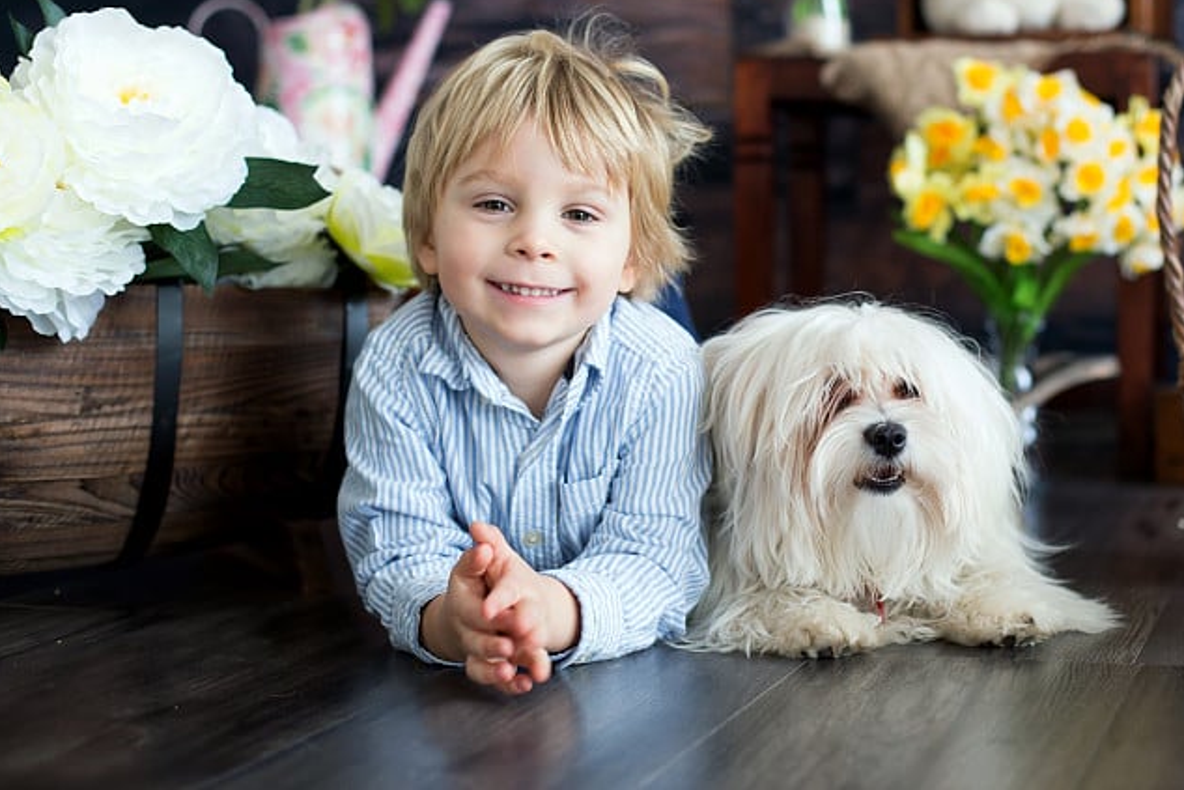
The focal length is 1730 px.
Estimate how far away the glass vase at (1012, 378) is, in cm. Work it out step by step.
Edges: (1023, 311), (1029, 447)
Physical size ≈ 17.0 cm
Size in pixels = √((1029 − 1023)² + (447 − 311)²) = 136 px
Distance = focal length × physical size ÷ size in pixels = 1730 × 17.0 ÷ 136 = 216.2 cm
